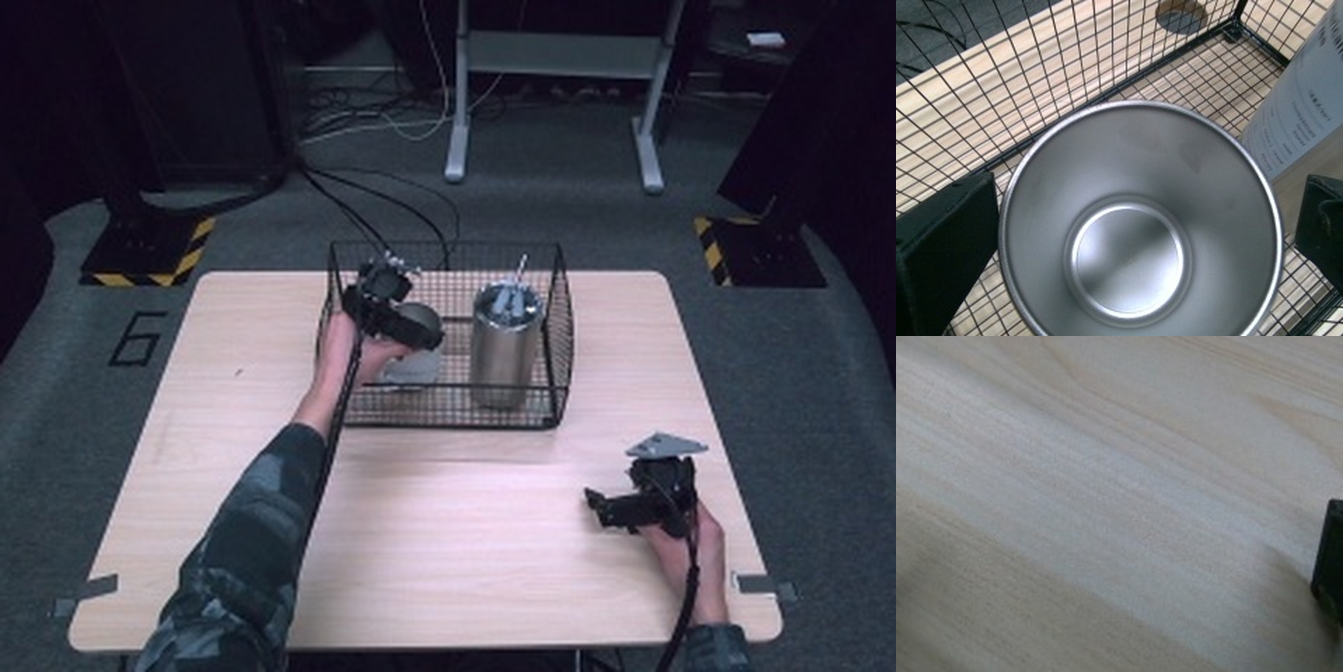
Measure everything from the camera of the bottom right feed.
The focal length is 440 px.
From the viewpoint of this photo, point [1176, 636] is 97 millimetres away.
The z-distance from the camera to the pale wooden table located at [1117, 393] is 122 millimetres.
The real-world distance between point [1099, 529] and the pale wooden table located at [1117, 393] is approximately 41 millimetres.
The depth at point [1159, 437] is 117 millimetres.
The depth of point [1342, 640] is 102 millimetres.
